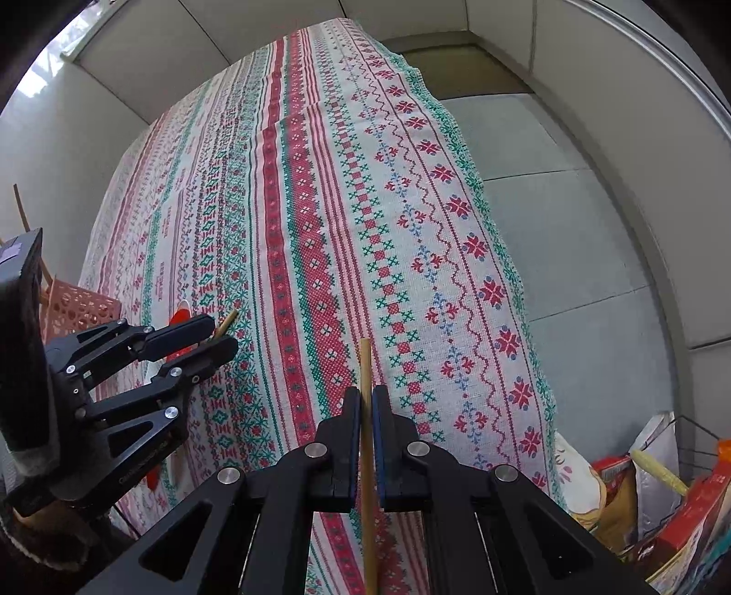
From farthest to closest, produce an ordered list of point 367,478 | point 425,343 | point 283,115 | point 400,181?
point 283,115, point 400,181, point 425,343, point 367,478

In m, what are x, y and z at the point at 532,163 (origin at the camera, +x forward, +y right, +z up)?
(0.505, 0.370, 0.310)

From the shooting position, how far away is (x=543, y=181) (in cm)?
48.6

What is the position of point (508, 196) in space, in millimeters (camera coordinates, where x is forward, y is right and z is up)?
(495, 286, 209)

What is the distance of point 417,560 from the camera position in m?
0.11

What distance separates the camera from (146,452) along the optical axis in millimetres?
79

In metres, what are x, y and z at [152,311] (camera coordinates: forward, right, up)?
(0.218, -0.206, -0.009)

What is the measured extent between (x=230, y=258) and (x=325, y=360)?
0.376 feet

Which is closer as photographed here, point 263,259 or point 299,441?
point 299,441

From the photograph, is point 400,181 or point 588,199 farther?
point 588,199

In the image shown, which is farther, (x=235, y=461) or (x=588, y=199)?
(x=588, y=199)

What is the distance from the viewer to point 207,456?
165 mm

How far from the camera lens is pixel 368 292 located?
16.6 centimetres

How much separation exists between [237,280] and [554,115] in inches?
33.75

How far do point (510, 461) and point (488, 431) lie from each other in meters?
0.02

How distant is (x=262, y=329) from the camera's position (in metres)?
0.18

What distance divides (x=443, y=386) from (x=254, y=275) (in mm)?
145

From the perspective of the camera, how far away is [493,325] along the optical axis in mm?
142

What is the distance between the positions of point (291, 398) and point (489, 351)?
0.389 feet

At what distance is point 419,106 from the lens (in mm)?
199

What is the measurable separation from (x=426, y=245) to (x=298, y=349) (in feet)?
0.33

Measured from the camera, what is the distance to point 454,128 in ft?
0.61

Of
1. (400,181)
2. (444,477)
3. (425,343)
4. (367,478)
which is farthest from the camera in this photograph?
(400,181)
